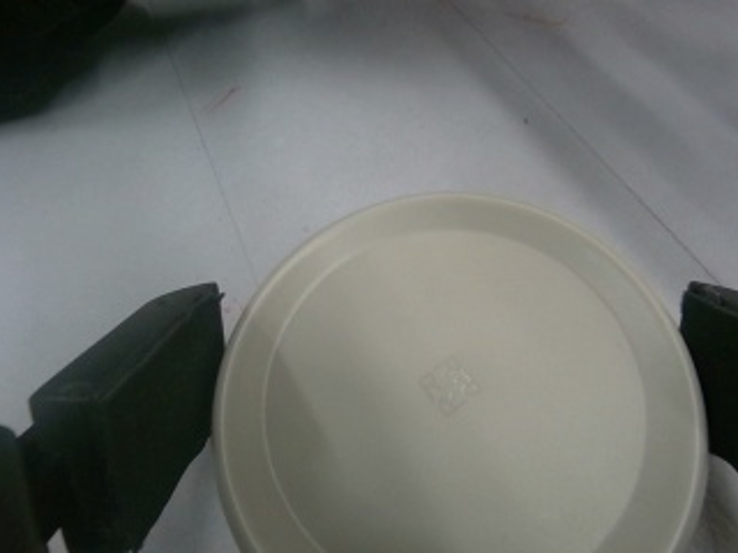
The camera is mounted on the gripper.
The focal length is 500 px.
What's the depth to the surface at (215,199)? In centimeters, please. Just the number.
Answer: 13.6
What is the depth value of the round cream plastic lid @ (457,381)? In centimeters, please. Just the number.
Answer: 7.6
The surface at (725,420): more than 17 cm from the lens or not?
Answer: No.
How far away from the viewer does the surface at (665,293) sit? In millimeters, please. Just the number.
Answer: 106
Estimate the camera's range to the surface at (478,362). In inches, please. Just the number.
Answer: 3.0
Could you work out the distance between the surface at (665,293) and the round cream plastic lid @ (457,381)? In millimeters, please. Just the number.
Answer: 61
